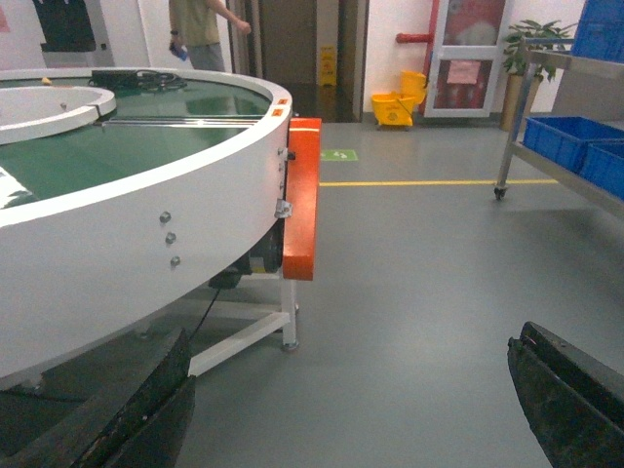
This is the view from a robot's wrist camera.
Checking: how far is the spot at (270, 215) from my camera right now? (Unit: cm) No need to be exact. 98 centimetres
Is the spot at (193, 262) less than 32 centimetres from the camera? nope
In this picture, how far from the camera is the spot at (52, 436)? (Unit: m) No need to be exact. 0.06 metres
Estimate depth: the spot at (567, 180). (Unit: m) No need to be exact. 1.95 metres
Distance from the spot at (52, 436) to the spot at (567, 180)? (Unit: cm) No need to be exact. 229 centimetres
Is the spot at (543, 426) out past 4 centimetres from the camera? yep
